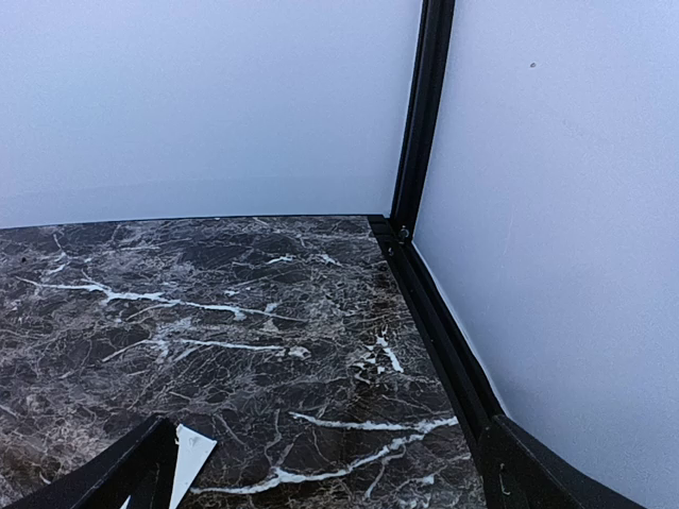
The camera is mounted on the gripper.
1. checking depth order, the point at (380, 281) or the point at (367, 334) nearer the camera?
point at (367, 334)
2. Tell me the distance between the camera and the point at (54, 265). Report lengths in centimeters. A rough figure will do. Number only.
32
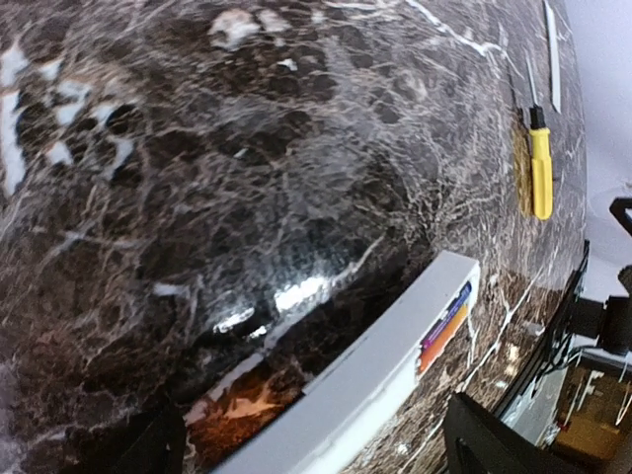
3. checking depth order, the point at (515, 383) or the point at (530, 197) nearer the camera?
point at (530, 197)
4. Tell me the distance between the camera and the point at (583, 364). Report lengths in centimeters. A rough figure will do. Number only.
59
